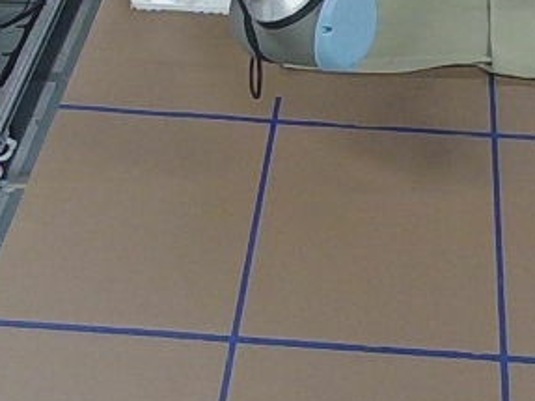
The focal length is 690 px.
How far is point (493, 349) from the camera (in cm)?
101.3
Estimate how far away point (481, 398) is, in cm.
97.6
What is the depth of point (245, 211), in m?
1.149
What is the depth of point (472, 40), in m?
1.366
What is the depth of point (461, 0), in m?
1.442
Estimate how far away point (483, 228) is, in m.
1.129
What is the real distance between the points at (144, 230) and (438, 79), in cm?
59.6
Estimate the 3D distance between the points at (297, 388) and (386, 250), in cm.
25.4
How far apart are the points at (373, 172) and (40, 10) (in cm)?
178.7
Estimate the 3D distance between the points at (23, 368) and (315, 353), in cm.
42.3
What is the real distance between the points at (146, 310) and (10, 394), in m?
0.211
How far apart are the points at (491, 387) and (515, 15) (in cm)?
75.6
